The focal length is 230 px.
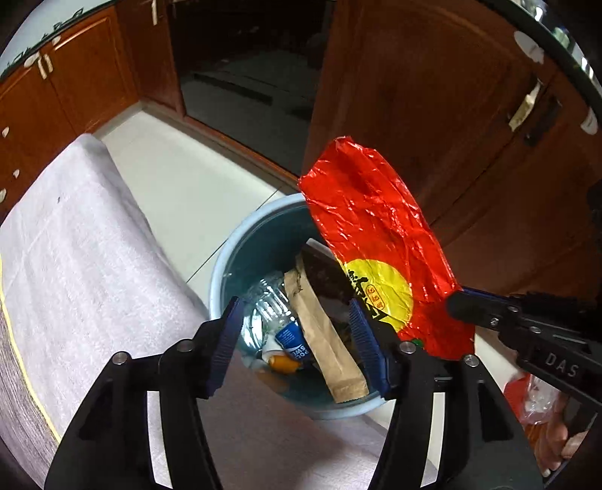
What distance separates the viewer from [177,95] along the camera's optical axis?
66.6 cm

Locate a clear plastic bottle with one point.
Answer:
[277, 313]

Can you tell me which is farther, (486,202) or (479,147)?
(486,202)

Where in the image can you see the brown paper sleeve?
(325, 339)

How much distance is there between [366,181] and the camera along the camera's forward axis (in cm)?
16.3

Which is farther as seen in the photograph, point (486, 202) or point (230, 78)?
point (230, 78)

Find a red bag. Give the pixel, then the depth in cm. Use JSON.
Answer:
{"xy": [433, 276], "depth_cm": 14.1}

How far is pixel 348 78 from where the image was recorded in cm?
34.3

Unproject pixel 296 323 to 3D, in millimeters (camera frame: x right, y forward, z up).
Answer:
(-5, 274, -96)

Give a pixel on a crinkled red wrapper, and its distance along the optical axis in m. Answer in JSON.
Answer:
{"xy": [372, 230], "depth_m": 0.168}

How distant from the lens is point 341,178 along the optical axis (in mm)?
171

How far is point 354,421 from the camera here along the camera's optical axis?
0.650ft

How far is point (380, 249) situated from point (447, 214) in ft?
1.236

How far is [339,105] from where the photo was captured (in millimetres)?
403

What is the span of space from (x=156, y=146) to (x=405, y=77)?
3.270 ft

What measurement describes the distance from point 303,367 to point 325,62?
0.516 m

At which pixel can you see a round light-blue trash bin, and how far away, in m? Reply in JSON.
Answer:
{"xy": [218, 272], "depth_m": 0.196}

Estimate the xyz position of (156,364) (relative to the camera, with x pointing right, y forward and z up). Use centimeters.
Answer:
(-5.5, 6.7, -4.5)

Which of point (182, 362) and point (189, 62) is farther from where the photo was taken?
point (189, 62)

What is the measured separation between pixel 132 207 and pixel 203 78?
1.831 feet

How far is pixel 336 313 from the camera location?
0.291m

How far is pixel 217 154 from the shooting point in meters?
0.827
